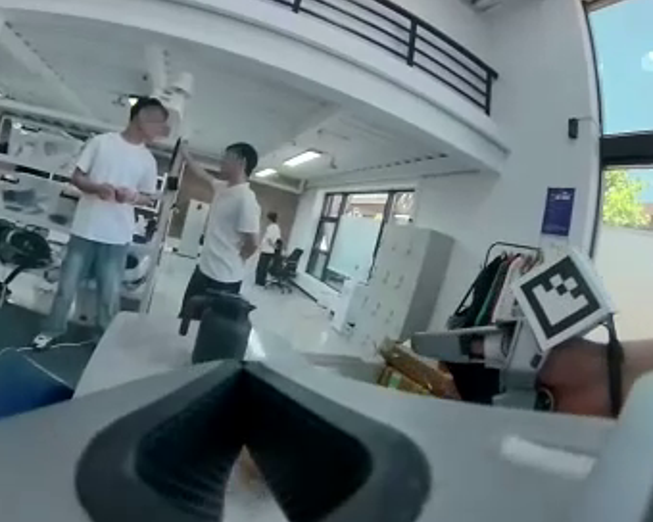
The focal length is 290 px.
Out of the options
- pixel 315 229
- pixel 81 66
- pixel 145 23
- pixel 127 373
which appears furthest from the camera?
pixel 315 229

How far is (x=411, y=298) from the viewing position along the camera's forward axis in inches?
139.68

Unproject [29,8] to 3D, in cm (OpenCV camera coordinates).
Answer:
(-209.3, -191.2, 91.6)

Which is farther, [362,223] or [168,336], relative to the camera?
[362,223]

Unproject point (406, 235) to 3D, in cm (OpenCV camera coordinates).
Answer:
(100.9, -31.3, 377.8)

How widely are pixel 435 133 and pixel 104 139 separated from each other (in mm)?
2727

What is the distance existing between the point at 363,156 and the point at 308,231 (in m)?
1.896

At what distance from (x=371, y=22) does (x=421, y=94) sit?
3.003ft

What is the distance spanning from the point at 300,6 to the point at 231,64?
0.929 m

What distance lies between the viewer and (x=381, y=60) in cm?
218.2

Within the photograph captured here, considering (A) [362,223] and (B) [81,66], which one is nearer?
(B) [81,66]

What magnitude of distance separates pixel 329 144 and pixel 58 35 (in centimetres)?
390.7

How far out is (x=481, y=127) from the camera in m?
2.821

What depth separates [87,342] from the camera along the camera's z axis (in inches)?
61.63

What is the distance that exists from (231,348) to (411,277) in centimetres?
317.4

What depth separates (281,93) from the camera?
2900 millimetres

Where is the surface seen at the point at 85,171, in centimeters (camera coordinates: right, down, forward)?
(-131.8, -48.1, 119.4)

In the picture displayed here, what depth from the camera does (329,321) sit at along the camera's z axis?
5050 millimetres

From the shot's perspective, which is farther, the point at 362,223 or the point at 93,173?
the point at 362,223

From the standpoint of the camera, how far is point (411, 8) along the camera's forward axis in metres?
2.632

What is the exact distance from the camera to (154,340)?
2.445 ft

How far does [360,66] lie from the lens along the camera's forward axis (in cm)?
215.4

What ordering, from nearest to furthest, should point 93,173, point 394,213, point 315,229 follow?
point 93,173 → point 394,213 → point 315,229
